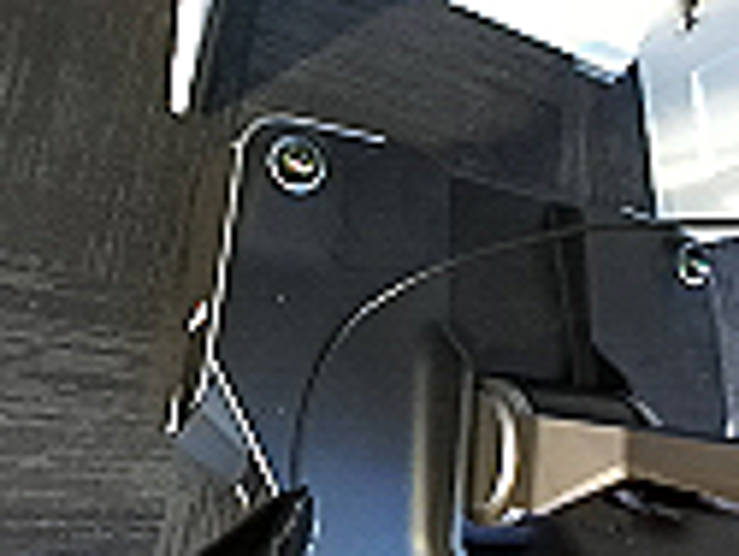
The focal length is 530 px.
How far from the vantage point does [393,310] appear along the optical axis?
514 mm

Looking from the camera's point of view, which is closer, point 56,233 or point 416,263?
point 416,263

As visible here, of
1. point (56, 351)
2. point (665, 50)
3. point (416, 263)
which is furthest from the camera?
point (665, 50)

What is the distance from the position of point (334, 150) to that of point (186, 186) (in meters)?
0.299

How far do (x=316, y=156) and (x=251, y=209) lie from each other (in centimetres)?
8.3

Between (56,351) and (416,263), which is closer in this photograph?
(416,263)

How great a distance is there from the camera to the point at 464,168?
92.1 centimetres

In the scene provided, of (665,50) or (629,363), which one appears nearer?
(629,363)

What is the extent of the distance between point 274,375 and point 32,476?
0.382m

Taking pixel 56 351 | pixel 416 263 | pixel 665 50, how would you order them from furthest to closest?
pixel 665 50 → pixel 56 351 → pixel 416 263

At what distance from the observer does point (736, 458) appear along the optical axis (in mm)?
294

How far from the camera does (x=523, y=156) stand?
3.219 ft

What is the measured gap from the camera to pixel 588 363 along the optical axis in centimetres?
59.9

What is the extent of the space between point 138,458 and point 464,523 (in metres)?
0.414

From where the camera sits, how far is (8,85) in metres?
0.667

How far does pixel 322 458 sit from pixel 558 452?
193 mm

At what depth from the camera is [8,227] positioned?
0.651 meters

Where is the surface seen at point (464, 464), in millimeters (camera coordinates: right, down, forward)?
(83, 164, 460)

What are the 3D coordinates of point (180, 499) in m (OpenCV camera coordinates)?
(-0.241, 0.284, 0.671)

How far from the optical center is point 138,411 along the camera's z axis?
66.9 cm

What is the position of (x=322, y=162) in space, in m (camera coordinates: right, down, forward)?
(-0.045, -0.111, 0.516)

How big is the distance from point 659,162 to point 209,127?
818mm

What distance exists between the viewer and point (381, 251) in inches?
20.77
